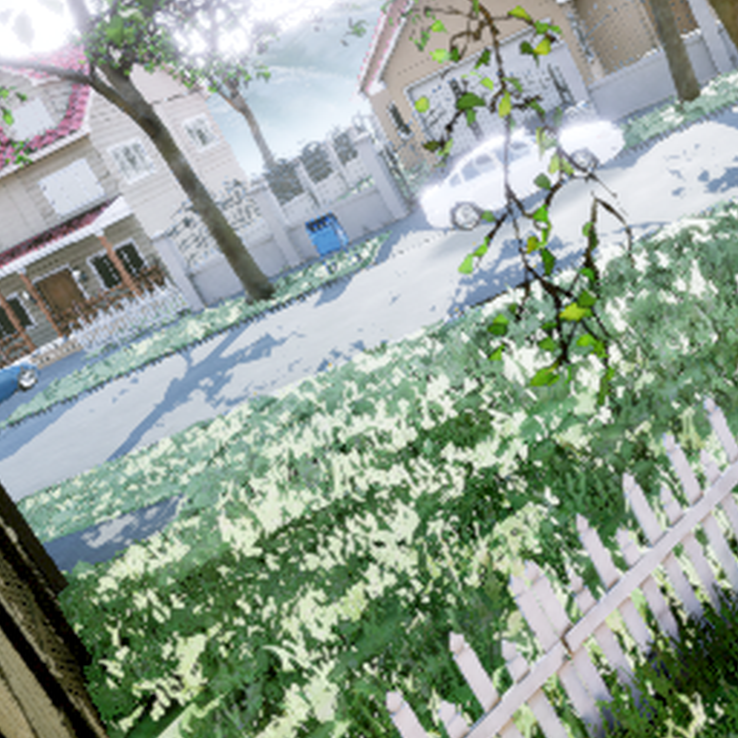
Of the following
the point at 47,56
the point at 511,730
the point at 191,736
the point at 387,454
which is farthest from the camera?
the point at 47,56

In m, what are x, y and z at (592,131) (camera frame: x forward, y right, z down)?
(18.21, 4.60, -4.93)

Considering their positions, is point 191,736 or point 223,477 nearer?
point 191,736

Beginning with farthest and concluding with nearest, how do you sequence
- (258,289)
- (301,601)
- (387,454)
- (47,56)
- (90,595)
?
1. (47,56)
2. (258,289)
3. (90,595)
4. (387,454)
5. (301,601)

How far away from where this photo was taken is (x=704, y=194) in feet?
42.4

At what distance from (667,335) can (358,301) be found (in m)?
10.6

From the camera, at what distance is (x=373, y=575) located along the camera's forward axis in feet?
24.2

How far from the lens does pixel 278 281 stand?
1000 inches

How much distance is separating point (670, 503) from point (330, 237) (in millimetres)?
18049

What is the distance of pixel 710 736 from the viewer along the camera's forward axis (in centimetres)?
433

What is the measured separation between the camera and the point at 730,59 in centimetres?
2113

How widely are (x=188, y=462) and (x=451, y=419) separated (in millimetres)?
5147

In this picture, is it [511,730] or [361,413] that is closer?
[511,730]

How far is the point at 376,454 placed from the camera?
9.45 metres

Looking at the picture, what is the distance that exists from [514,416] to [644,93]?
16398mm

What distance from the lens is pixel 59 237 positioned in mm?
31815

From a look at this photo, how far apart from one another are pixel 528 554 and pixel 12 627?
3111 mm

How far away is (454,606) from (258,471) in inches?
217

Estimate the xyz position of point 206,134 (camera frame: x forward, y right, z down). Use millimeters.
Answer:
(38536, -6366, -9685)

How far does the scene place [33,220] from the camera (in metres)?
34.3

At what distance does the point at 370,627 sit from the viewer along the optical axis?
6.73 m

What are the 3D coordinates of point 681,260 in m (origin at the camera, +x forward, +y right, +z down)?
(10.20, 3.62, -1.24)
